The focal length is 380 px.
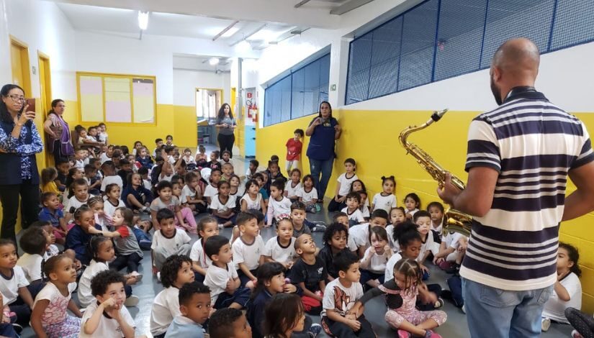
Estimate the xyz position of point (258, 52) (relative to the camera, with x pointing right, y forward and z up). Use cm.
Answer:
(-117, 1159, 351)

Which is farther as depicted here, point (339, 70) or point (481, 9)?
point (339, 70)

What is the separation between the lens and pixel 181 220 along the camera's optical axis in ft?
15.0

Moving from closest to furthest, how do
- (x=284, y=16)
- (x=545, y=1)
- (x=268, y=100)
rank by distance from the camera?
(x=545, y=1) → (x=284, y=16) → (x=268, y=100)

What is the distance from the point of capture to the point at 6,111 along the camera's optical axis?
3.21 metres

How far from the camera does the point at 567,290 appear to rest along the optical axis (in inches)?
106

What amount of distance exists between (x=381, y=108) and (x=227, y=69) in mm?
11854

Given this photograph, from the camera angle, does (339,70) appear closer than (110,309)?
No

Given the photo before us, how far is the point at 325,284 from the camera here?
3.08m

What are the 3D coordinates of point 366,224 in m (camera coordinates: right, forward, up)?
(0.69, 3.80, -0.55)

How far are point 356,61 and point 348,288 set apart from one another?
4360mm

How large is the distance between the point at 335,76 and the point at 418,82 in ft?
6.48

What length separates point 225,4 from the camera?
5648 mm

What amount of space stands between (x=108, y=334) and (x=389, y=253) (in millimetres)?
2239

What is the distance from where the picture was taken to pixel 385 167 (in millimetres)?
5199

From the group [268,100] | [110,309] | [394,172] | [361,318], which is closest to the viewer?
[110,309]

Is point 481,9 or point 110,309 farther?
point 481,9

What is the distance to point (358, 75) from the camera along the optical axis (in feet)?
19.8

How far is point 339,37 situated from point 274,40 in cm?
390

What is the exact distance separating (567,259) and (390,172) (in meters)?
2.53

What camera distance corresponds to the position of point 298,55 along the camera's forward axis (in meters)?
8.42

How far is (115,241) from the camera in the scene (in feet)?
11.7

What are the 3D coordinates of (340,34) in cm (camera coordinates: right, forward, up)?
(71, 629, 221)
